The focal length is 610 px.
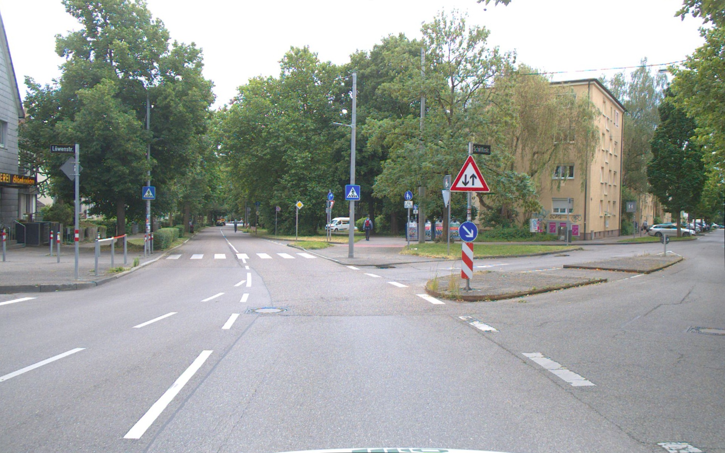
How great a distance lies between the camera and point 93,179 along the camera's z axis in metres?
28.4

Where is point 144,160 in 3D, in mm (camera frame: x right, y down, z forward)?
(-10533, -2782, 28678)

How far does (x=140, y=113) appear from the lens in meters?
31.1

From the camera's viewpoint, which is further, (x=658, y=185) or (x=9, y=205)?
(x=658, y=185)

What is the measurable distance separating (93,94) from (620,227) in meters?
56.2

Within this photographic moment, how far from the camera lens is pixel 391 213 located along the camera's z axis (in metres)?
63.2

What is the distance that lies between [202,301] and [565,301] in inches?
285

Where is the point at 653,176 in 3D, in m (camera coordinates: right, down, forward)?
(27.44, -4.25, 58.65)

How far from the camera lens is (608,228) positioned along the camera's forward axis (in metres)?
59.6

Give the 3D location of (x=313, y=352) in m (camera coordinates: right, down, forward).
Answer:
(-0.66, 1.49, 7.34)

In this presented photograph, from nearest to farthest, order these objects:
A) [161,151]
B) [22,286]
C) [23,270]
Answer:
[22,286] → [23,270] → [161,151]

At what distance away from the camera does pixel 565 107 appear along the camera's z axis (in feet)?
151

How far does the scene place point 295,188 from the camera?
60.3 metres

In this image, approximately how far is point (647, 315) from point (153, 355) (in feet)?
26.5

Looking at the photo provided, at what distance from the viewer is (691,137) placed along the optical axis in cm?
3427

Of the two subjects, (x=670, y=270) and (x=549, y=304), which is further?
(x=670, y=270)

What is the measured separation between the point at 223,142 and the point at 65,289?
4910cm

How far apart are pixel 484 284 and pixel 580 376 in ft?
27.3

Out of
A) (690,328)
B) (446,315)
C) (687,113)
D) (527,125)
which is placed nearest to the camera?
(690,328)

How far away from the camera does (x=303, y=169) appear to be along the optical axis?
2384 inches

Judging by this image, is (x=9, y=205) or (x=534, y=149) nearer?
(x=9, y=205)

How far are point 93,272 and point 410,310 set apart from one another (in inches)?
445

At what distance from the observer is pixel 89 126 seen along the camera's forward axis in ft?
87.1
